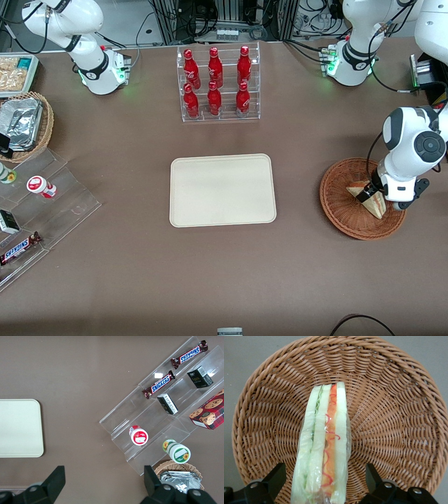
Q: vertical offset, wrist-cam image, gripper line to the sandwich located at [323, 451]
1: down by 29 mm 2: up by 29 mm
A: 2
